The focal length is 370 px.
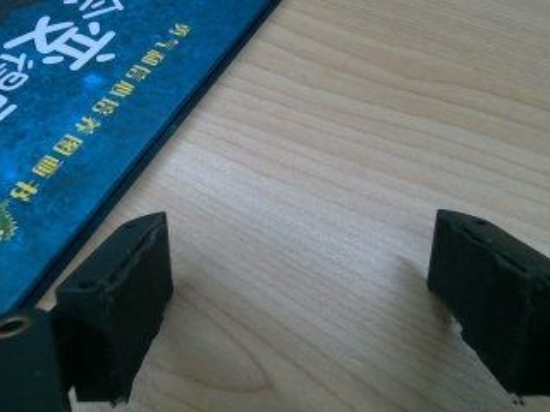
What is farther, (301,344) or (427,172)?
(427,172)

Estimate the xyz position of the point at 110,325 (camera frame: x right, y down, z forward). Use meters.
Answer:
(-0.027, 0.019, 0.060)

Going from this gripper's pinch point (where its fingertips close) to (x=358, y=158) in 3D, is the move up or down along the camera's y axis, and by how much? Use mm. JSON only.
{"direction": "up", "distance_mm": 22}

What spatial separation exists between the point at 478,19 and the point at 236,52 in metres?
0.11

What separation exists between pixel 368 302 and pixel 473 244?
3.8 centimetres

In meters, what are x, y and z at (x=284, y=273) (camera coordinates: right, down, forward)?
(0.003, 0.019, 0.107)

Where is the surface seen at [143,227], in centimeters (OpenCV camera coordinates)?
(-2.9, 0.5, 8.0)

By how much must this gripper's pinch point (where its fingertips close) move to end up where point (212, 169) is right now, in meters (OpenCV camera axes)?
(-0.028, -0.019, 0.013)

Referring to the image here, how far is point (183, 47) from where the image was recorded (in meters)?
0.15

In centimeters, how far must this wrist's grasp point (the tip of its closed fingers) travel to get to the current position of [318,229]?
0.7

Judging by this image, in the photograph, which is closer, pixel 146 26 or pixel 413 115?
pixel 413 115

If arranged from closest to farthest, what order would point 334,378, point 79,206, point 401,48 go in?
point 334,378, point 79,206, point 401,48

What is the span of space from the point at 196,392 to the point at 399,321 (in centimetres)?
5.6

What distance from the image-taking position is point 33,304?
0.10m

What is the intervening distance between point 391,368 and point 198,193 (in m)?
0.07

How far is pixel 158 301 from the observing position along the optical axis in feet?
0.26

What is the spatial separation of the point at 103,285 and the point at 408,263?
8.3 centimetres

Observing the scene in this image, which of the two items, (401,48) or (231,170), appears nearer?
(231,170)

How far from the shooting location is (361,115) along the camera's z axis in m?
0.14

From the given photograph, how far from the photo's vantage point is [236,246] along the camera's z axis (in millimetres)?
111

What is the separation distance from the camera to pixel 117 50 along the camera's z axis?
15.1 cm

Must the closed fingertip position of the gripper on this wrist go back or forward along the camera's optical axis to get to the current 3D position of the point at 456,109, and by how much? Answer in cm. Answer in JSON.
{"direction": "forward", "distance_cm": 2.6}

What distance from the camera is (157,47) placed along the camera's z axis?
15.2 cm

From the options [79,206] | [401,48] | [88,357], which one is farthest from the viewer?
[401,48]

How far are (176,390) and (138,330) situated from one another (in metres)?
0.03

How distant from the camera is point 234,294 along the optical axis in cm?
10.4

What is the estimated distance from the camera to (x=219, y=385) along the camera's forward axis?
0.304 feet
